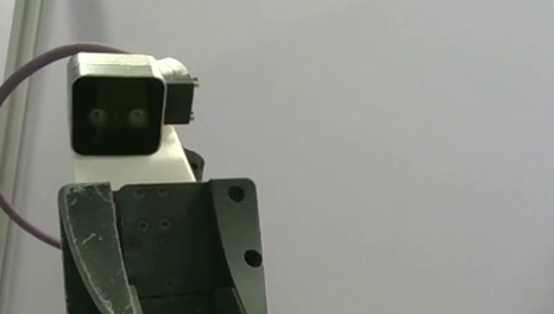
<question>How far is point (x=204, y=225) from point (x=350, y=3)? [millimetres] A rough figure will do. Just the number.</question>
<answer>627</answer>
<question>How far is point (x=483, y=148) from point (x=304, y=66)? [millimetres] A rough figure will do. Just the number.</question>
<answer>259</answer>
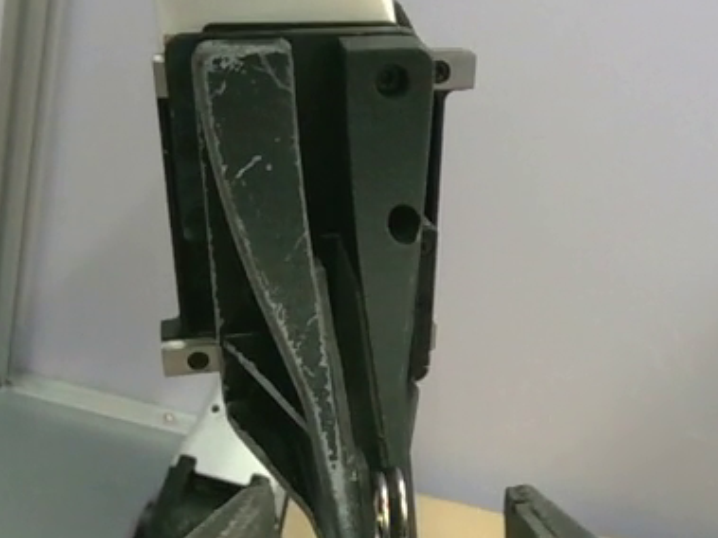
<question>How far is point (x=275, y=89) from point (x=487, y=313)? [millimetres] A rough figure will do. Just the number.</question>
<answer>615</answer>
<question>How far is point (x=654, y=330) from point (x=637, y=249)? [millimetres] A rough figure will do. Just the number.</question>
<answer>86</answer>
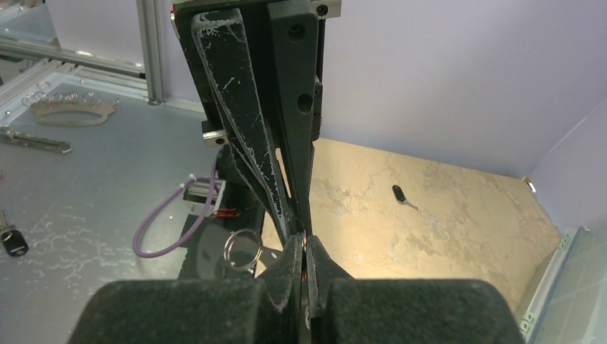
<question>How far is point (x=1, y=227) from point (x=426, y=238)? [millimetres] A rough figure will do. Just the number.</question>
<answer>721</answer>
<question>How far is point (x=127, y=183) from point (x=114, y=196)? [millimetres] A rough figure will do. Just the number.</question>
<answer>35</answer>
